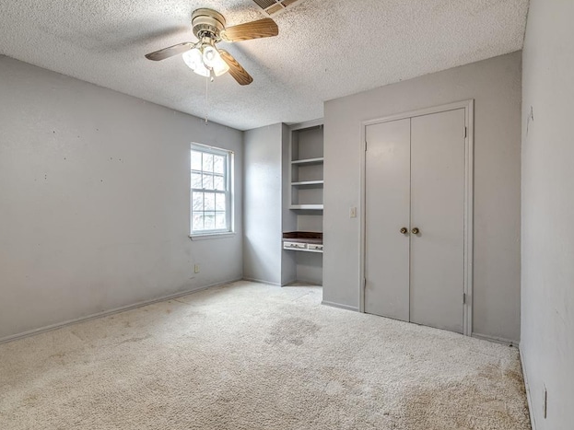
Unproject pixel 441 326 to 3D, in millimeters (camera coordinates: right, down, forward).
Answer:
(1469, 1059, 2760)

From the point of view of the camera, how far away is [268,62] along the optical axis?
2.59 metres

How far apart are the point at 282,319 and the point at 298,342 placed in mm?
577

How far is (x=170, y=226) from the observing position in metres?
3.74

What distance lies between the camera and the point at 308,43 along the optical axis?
229 centimetres

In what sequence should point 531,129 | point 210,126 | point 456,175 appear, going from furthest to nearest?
point 210,126
point 456,175
point 531,129

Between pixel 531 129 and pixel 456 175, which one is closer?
pixel 531 129

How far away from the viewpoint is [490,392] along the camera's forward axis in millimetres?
1809

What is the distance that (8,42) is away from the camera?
224cm

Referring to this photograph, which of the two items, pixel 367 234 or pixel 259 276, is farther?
pixel 259 276

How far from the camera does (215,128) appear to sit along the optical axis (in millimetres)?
4325

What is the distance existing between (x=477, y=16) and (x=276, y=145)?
2.88m

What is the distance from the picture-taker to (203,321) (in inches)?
115

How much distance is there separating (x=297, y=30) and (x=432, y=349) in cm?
271

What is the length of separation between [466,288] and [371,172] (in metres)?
1.43

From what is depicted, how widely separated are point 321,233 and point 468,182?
2248 millimetres

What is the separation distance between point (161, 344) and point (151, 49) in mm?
2473

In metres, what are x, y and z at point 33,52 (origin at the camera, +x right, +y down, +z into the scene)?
(-2.11, -1.36, 2.37)

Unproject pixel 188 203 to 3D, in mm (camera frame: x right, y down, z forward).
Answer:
(-1358, -153, 3947)

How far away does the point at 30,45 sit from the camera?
2.28m

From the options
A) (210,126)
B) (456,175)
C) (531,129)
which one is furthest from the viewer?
(210,126)

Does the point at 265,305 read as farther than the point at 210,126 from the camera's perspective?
No

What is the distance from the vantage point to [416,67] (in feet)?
8.78
